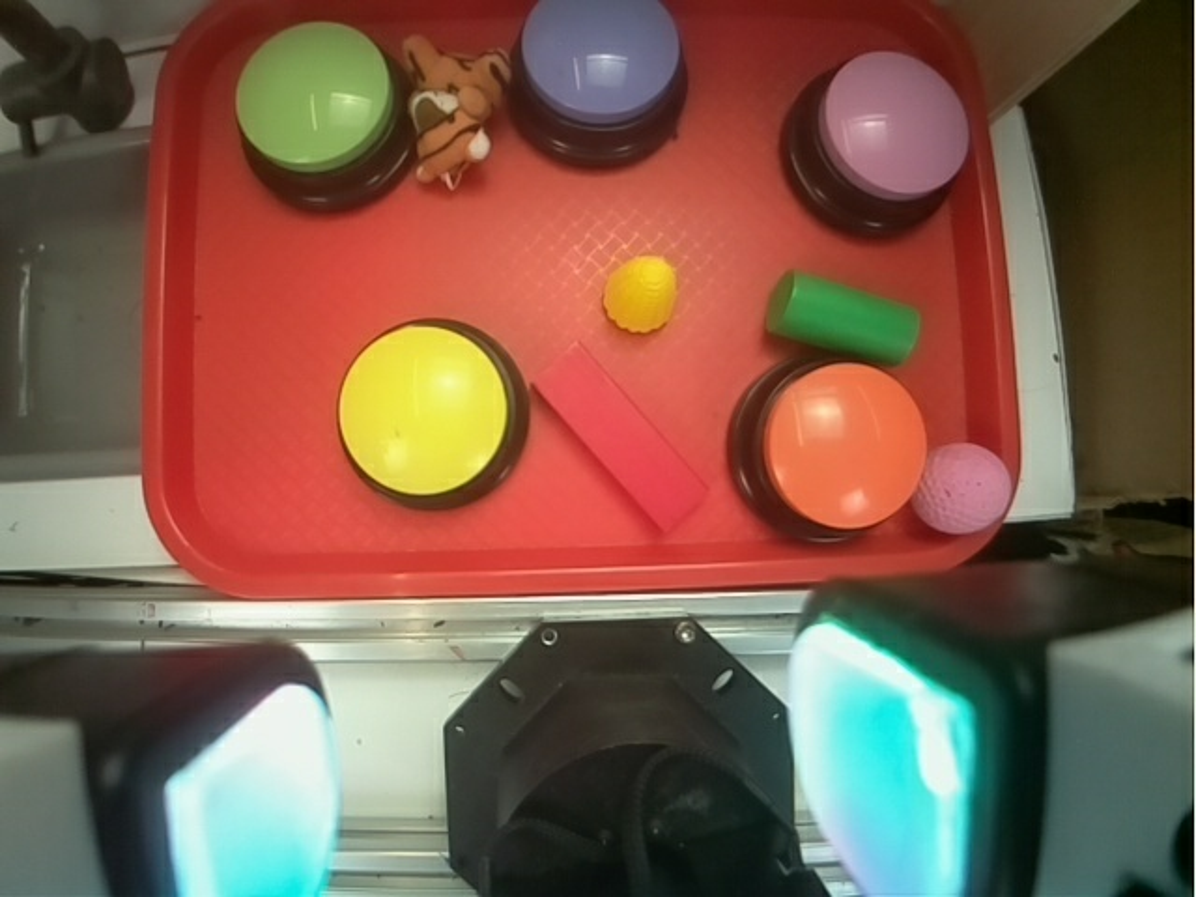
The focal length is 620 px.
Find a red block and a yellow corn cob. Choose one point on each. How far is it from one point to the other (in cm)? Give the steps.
Red block: pixel (623, 434), depth: about 27.7 cm
Yellow corn cob: pixel (641, 292), depth: about 27.0 cm
Offset across the image: about 6.3 cm
Depth offset = 27.7 - 27.0 = 0.7 cm
Distance = sqrt(offset across the image^2 + depth offset^2) = sqrt(6.3^2 + 0.7^2) = 6.3 cm
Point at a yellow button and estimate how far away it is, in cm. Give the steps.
Position in the image: (427, 412)
Edge pixels: (339, 414), (529, 414)
Size in the image = 529 - 339 = 190 px
Physical size: about 8.1 cm
Distance from the camera = focal length * physical size / size in the image = 620 * 8.1 / 190 = 26.4 cm
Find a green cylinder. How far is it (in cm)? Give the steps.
Position in the image: (845, 316)
Edge pixels: (770, 298), (918, 339)
Size in the image = sqrt((918 - 770)^2 + (339 - 298)^2) = 154 px
Physical size: about 6.8 cm
Distance from the camera = focal length * physical size / size in the image = 620 * 6.8 / 154 = 27.4 cm
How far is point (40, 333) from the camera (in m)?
0.297
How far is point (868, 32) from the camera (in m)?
0.301
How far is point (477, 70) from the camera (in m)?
0.263
